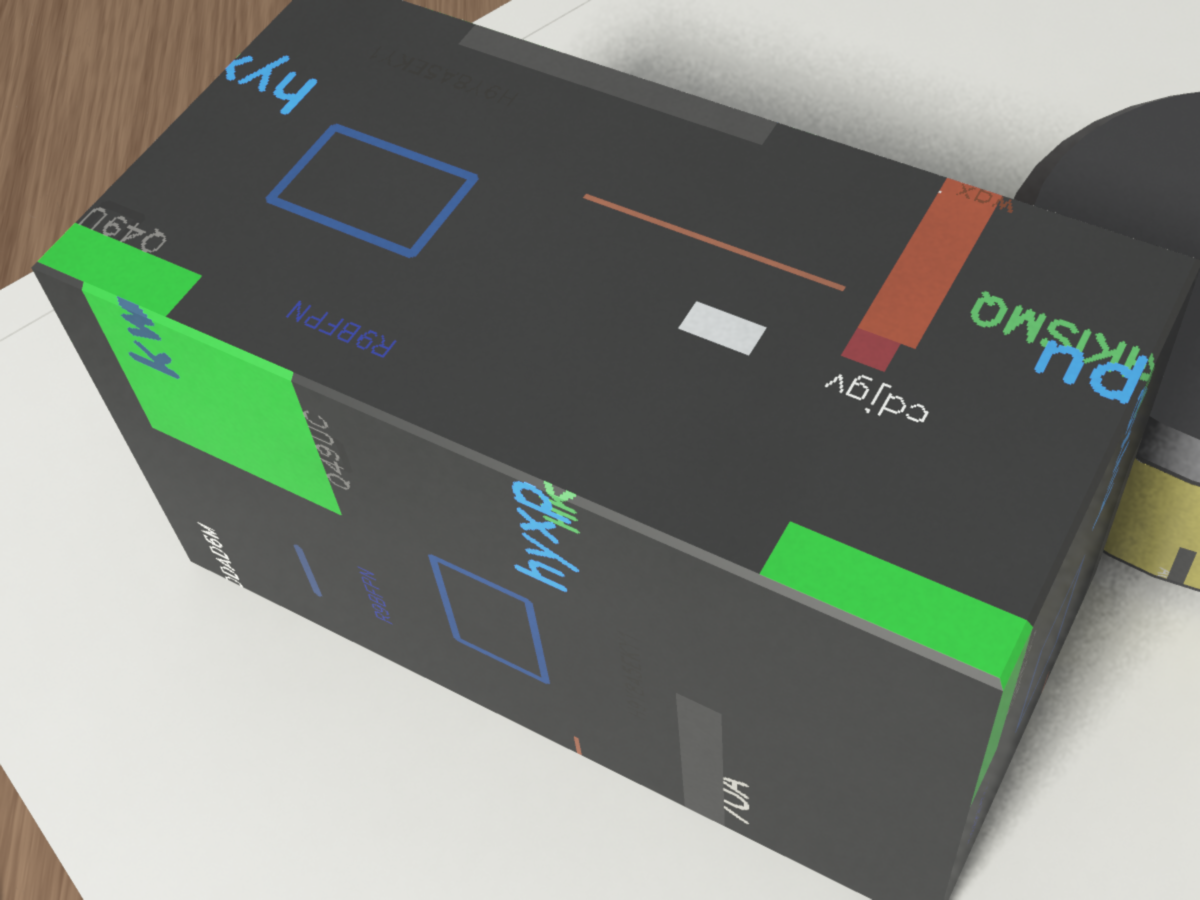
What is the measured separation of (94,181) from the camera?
3.344 feet

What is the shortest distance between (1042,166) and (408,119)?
109mm

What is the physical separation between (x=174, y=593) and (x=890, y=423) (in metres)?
0.14

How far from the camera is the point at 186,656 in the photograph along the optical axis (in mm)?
259

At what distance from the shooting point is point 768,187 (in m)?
0.21

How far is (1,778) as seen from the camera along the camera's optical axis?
0.78 m

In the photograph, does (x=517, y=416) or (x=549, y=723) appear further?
(x=549, y=723)

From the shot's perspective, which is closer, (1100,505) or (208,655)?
(1100,505)

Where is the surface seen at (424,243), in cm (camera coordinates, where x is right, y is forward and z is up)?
(-2.3, 20.5, 2.7)

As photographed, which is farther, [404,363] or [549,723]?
[549,723]

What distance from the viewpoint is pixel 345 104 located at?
0.22 meters

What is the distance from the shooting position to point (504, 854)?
236 millimetres

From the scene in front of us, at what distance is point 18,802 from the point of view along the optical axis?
0.77 meters

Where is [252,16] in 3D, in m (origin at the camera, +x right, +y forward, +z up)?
(-0.240, 1.102, 0.299)

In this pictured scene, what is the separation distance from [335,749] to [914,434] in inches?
4.41

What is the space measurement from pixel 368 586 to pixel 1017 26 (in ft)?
0.62

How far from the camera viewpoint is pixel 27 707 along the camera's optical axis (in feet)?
0.84

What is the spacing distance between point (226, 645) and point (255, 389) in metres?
0.07

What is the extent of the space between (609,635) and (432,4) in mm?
957

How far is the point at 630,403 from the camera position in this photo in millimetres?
188

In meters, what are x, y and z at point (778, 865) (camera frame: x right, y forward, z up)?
(0.026, 0.232, -0.060)
